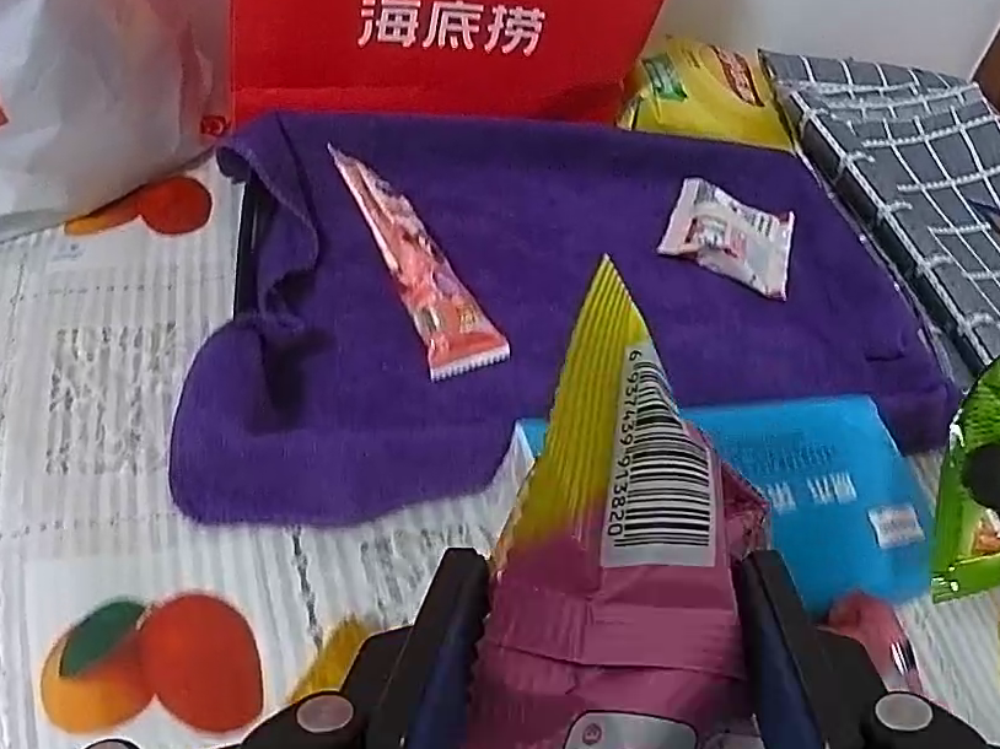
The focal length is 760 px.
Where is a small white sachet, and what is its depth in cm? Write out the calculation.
Location: (730, 238)
Endpoints: (670, 213), (789, 259)
Size in pixels = √((789 - 670)² + (259 - 213)²) = 128 px
Physical size ≈ 7.4 cm
Depth = focal length × physical size / size in pixels = 760 × 7.4 / 128 = 43.9 cm
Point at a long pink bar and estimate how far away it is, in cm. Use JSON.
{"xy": [414, 276], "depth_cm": 32.5}
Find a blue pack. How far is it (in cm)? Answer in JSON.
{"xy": [821, 496], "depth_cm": 25.9}
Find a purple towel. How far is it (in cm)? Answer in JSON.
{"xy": [526, 310], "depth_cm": 35.5}
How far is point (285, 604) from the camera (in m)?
0.237
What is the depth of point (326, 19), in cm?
32.1
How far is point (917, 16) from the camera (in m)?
0.599
